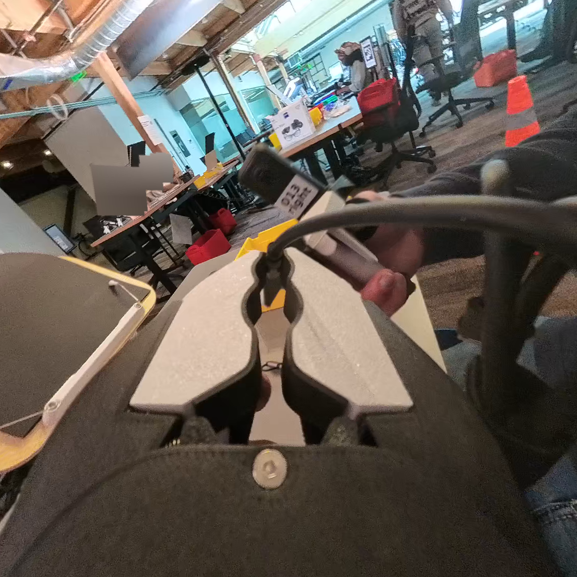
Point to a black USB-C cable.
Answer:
(407, 205)

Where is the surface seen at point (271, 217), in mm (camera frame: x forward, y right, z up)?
(3522, -229, 931)

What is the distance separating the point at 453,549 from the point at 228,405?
1.86 inches

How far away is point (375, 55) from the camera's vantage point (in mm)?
3103

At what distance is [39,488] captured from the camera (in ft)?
0.162

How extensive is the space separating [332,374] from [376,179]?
3092mm

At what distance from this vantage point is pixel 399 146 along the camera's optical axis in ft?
10.585

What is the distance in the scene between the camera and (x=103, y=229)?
2627 mm

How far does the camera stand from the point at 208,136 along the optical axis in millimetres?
3524

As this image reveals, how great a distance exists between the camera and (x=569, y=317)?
345 millimetres

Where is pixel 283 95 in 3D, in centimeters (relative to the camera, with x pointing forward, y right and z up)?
(310.6, -6.4, 223.7)

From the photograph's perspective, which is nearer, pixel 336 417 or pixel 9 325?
pixel 336 417

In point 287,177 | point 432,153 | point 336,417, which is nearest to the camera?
point 336,417

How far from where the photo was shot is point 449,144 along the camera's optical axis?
2.723 m

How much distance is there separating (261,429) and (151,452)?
38.2 centimetres

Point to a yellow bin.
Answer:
(263,238)

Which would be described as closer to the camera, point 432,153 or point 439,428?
point 439,428

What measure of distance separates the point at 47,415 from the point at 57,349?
10.3cm

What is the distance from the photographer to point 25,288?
457 mm
